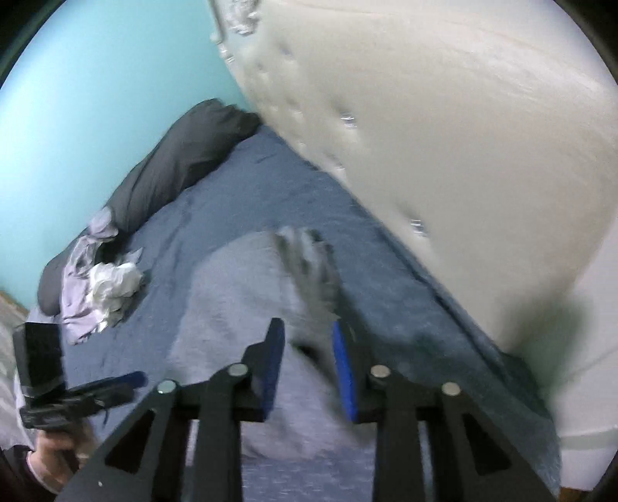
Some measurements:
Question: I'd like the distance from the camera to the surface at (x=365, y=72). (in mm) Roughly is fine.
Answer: From the lens, the surface at (x=365, y=72) is about 132mm away.

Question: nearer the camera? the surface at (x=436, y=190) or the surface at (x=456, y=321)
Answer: In this photo, of the surface at (x=436, y=190) and the surface at (x=456, y=321), the one closer to the camera is the surface at (x=436, y=190).

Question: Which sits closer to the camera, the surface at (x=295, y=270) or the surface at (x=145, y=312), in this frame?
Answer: Measured from the camera, the closer of the surface at (x=295, y=270) and the surface at (x=145, y=312) is the surface at (x=295, y=270).

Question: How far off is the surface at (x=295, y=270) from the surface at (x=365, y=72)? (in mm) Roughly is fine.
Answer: The distance from the surface at (x=365, y=72) to the surface at (x=295, y=270) is 194mm.

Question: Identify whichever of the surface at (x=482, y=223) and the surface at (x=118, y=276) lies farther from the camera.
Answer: Out of the surface at (x=482, y=223) and the surface at (x=118, y=276), the one further from the camera is the surface at (x=118, y=276).

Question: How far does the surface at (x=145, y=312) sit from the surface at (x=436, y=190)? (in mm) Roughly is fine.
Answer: Taking depth into account, the surface at (x=436, y=190) and the surface at (x=145, y=312) are 597mm apart.

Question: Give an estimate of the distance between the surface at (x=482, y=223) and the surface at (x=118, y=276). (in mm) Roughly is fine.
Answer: From the surface at (x=482, y=223) to the surface at (x=118, y=276) it is 693mm.

